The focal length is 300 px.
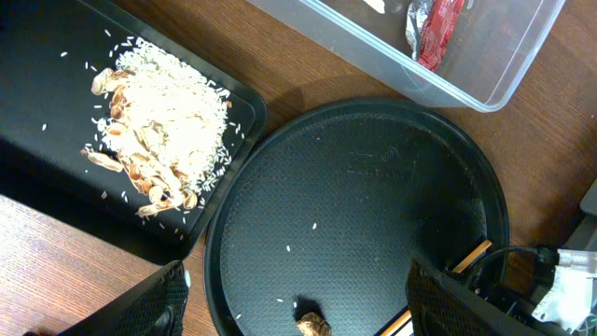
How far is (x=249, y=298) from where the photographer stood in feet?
1.115

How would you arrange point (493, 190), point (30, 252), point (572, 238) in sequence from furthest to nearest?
point (572, 238)
point (493, 190)
point (30, 252)

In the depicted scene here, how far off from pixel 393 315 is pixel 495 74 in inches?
11.57

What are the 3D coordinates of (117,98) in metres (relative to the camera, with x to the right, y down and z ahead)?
(-0.177, -0.068, 0.292)

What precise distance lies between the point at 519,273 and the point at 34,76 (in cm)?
60.2

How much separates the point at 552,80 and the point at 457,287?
442 mm

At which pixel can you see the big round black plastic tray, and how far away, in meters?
[373,244], 0.358 meters

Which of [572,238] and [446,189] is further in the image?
[572,238]

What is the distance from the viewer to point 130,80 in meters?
0.291

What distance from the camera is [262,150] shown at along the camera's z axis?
31.8 centimetres

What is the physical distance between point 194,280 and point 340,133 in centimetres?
22.6

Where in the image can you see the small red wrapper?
(436,29)

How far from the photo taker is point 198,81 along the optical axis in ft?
0.992

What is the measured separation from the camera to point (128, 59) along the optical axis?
290 millimetres

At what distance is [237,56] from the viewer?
0.311m

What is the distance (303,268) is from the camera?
1.139 feet

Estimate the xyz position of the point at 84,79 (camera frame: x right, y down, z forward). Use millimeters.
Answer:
(-205, -85, 286)

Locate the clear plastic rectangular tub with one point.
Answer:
(504, 86)

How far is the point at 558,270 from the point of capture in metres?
0.283

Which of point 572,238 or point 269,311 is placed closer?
point 269,311

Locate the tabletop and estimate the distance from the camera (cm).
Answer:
(56, 261), 30.2 cm
